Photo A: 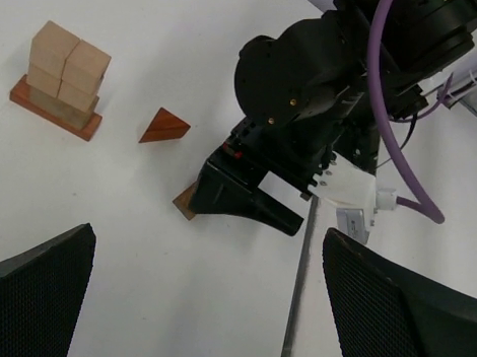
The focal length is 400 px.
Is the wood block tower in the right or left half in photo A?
left

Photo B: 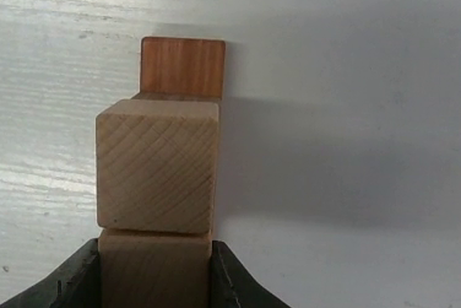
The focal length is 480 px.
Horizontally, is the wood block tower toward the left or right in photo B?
left

